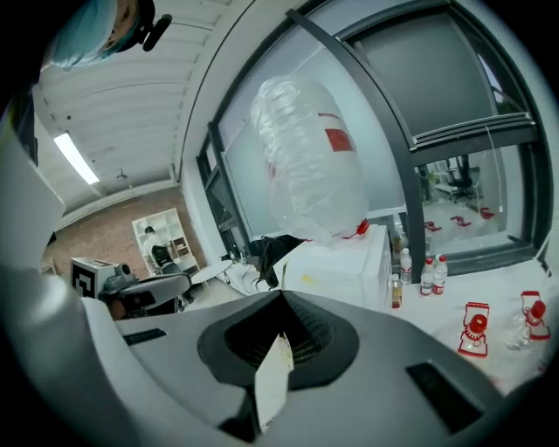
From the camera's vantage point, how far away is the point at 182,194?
10.789 feet

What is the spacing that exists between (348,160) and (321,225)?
0.166 metres

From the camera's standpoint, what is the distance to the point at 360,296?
25.8 centimetres

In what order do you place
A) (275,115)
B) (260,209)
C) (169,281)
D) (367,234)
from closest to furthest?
1. (169,281)
2. (275,115)
3. (367,234)
4. (260,209)

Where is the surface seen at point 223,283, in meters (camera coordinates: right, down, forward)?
(-1.366, 1.422, 2.874)

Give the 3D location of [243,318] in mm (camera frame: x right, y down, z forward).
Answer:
(-22, 57, 68)

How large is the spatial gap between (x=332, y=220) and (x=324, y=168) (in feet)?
0.401

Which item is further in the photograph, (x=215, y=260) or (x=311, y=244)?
(x=215, y=260)

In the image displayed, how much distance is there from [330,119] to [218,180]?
2.341 meters

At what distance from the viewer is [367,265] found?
257 mm

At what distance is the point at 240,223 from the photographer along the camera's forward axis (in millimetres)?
1937

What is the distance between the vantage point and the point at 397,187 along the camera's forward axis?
0.624 metres

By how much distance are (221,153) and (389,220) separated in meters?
2.314

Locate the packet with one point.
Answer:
[272, 374]

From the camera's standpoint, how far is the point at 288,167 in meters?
0.305

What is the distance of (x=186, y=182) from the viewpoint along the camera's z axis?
2.667 m

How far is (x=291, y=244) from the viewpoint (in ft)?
4.478

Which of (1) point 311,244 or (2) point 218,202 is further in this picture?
(2) point 218,202
